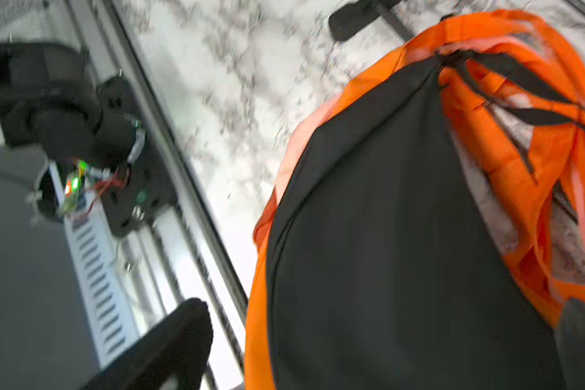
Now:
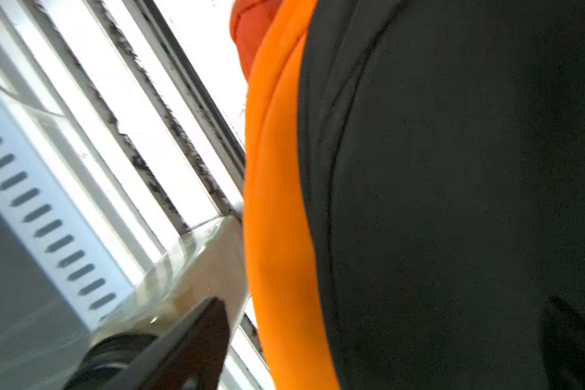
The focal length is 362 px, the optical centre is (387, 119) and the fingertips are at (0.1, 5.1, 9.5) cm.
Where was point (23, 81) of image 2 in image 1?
[146, 295]
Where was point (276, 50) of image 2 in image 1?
[264, 230]
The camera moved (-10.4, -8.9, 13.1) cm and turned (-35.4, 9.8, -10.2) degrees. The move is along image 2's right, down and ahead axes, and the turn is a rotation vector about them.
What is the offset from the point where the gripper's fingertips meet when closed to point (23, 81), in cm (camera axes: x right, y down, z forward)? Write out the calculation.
In image 1: (146, 295)
Lens distortion: small, but non-square pixels can throw off triangulation
Depth by eye ≈ 20.5 cm
Right of the camera ≈ -20.7 cm
Down from the camera ≈ -2.0 cm
From the fingertips = (right, down, depth) − fingertips = (-20.7, -2.0, 20.5) − (0.1, 5.1, 9.5) = (-20.8, -7.1, 11.0) cm
Between the fingers? no
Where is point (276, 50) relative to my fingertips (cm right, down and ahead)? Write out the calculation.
In image 1: (264, 230)
Lens distortion: small
Corrected for the turn = (264, 230) rotated by (35.4, -9.8, 10.2) degrees = (185, -34)
Shift in x = 185 − 276 = -91 px
Pixels from centre = 185 − 387 = -202 px
Depth = (focal length × move right − pixels from centre × move ahead) ÷ shift = (362 × (-10.4) − (-202) × 13.1) ÷ (-91) = (-3764.8 − (-2646.2)) ÷ (-91) = -1118.6 ÷ (-91) = 12.3 cm
Right of the camera ≈ -3.7 cm
Down from the camera ≈ -2.1 cm
From the fingertips = (right, down, depth) − fingertips = (-3.7, -2.1, 12.3) − (0.1, 5.1, 9.5) = (-3.8, -7.2, 2.8) cm
Between the fingers? no
